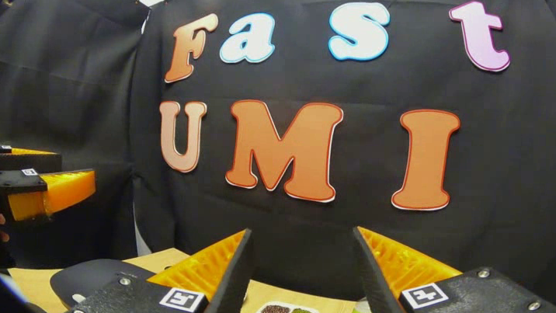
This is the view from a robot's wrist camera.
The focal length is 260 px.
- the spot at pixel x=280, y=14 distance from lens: 696 mm
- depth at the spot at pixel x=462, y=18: 476 mm
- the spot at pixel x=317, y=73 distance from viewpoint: 649 mm
